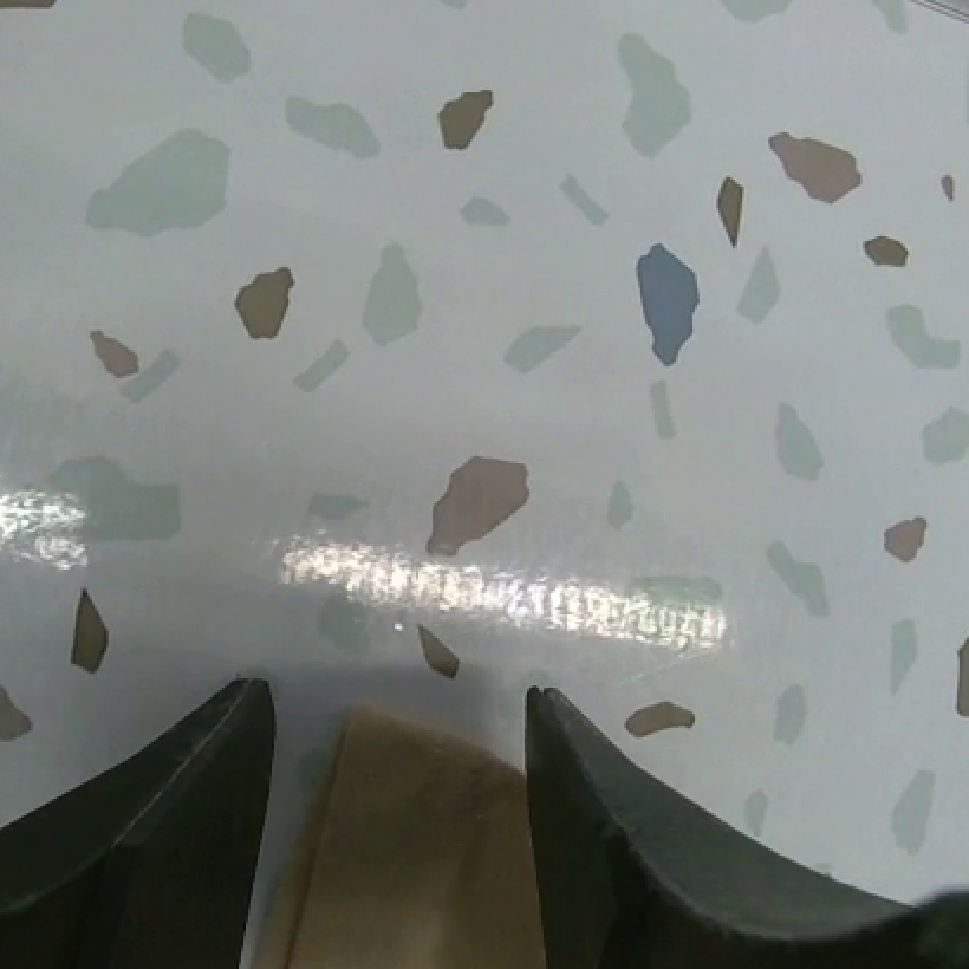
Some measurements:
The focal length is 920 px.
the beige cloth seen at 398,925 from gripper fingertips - 4.1 centimeters
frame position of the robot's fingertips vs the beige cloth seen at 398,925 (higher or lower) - higher
